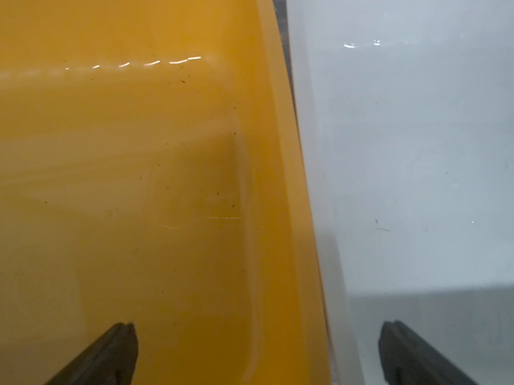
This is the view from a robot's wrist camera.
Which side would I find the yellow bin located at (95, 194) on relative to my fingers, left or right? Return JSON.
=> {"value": "left"}
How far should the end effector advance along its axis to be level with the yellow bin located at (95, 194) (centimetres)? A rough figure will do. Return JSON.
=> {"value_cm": 9}
